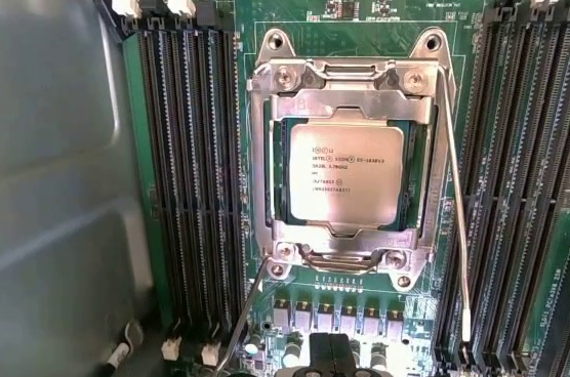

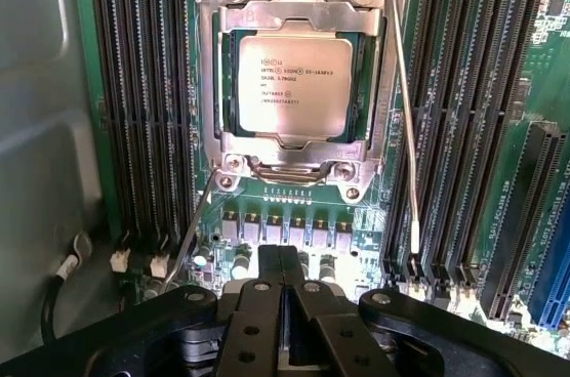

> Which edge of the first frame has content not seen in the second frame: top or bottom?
top
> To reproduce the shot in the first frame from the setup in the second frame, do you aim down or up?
up
